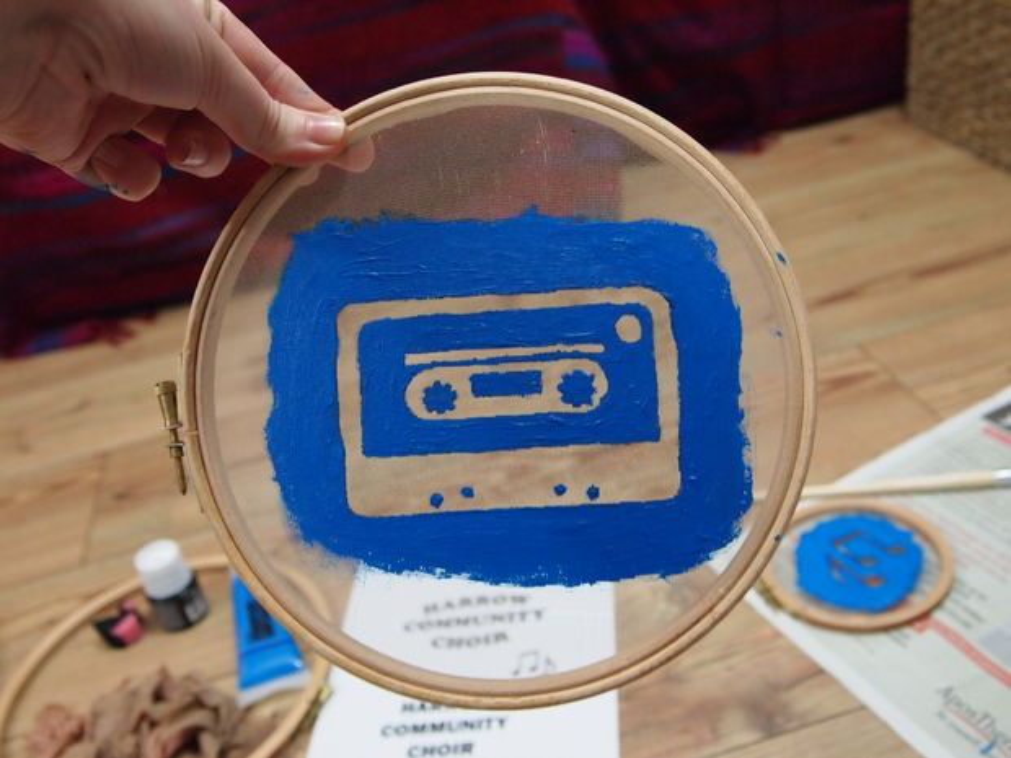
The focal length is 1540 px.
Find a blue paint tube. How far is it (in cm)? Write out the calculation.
Location: (263, 651)
Opposite edges: (235, 576), (278, 691)
Apparent size = sqrt((278 - 235)^2 + (691 - 576)^2) = 123 px
Physical size ≈ 9.5 cm
Depth = focal length * physical size / apparent size = 1540 * 9.5 / 123 = 118.9 cm
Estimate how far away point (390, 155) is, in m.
0.93
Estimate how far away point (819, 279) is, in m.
1.59
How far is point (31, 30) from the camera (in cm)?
83.2
